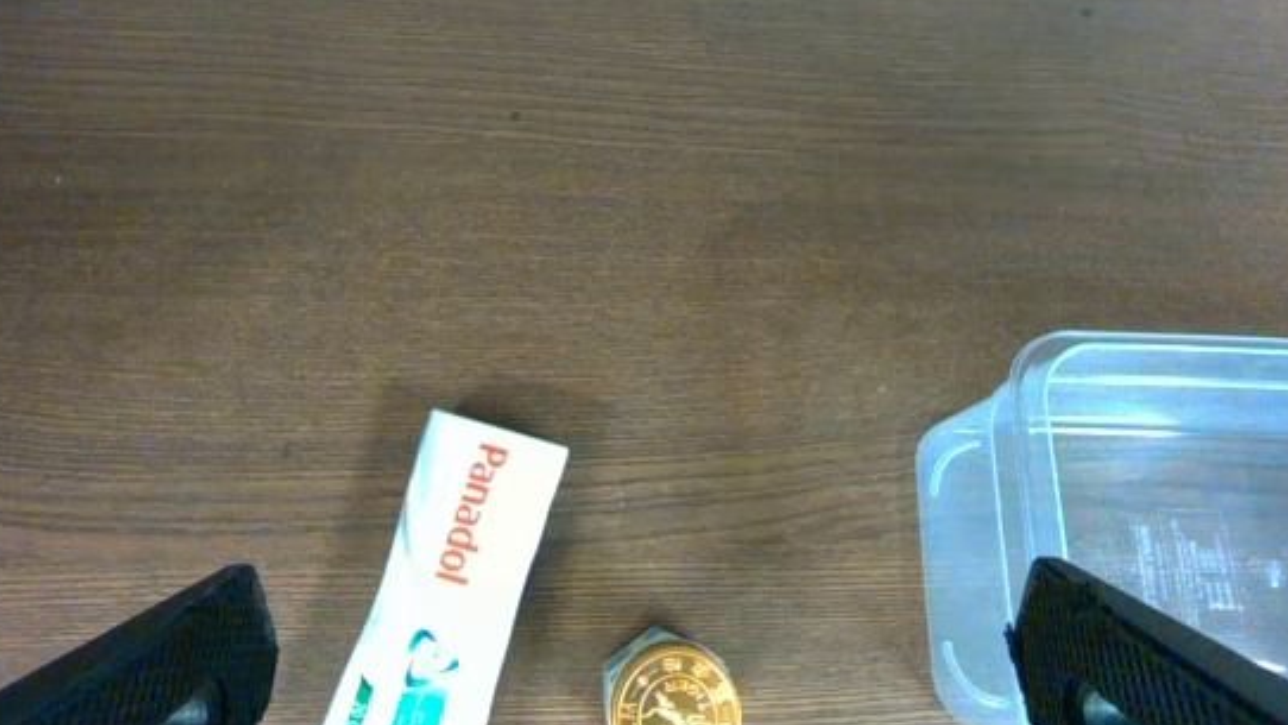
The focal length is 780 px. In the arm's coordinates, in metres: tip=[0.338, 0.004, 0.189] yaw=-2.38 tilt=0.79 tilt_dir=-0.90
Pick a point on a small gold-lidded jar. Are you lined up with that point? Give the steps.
Small gold-lidded jar: at (673, 697)
Going straight down, the gripper lands at: (598, 598)
Offset right in the picture ≈ 0.022 m
Offset up in the picture ≈ -0.028 m
Picture right, in the arm's axes = (cos(yaw), sin(yaw)) = (cos(-2.38), sin(-2.38)) = (-0.724, -0.690)
Picture up, in the arm's axes = (-sin(yaw), cos(yaw)) = (0.690, -0.724)
Move = offset right × picture right + offset up × picture up = 0.022 × (-0.724, -0.690) + (-0.028) × (0.690, -0.724) = (-0.035, 0.005) m
New position = tip + move = (0.338, 0.004) + (-0.035, 0.005) = (0.303, 0.009) m
Length of the move = √((-0.035)² + 0.005²) = 0.035 m
Lined up (within 0.02 m)? 0.035 ≥ 0.02, so no
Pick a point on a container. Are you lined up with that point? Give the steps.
Container: at (1184, 462)
Going straight down, the gripper lands at: (598, 598)
Offset right in the picture ≈ 0.246 m
Offset up in the picture ≈ 0.055 m
Picture right, in the arm's axes = (cos(yaw), sin(yaw)) = (cos(-2.38), sin(-2.38)) = (-0.724, -0.690)
Picture up, in the arm's axes = (-sin(yaw), cos(yaw)) = (0.690, -0.724)
Move = offset right × picture right + offset up × picture up = 0.246 × (-0.724, -0.690) + 0.055 × (0.690, -0.724) = (-0.140, -0.210) m
New position = tip + move = (0.338, 0.004) + (-0.140, -0.210) = (0.198, -0.206) m
Length of the move = √((-0.140)² + (-0.210)²) = 0.252 m
Lined up (within 0.02 m)? 0.252 ≥ 0.02, so no
